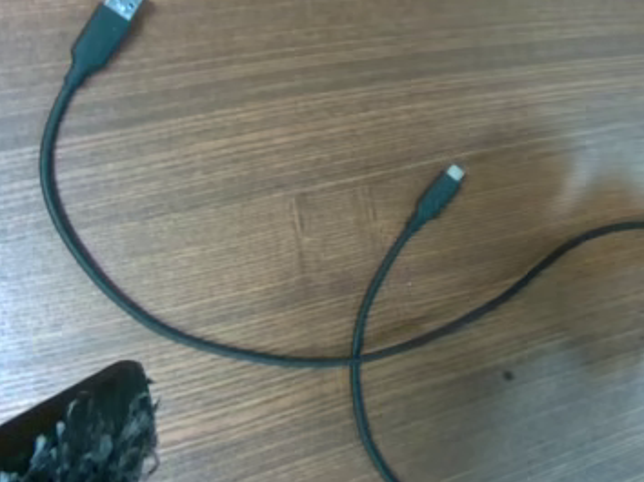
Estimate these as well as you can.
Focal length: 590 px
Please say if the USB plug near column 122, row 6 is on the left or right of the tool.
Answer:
left
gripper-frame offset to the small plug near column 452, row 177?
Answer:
2.1 cm to the right, 5.5 cm down and 20.2 cm forward
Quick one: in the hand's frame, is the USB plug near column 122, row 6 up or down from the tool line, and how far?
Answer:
3.1 cm up
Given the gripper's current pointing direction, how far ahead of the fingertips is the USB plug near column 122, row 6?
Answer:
19.5 cm
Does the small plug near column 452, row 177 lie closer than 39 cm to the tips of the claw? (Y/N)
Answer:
Y
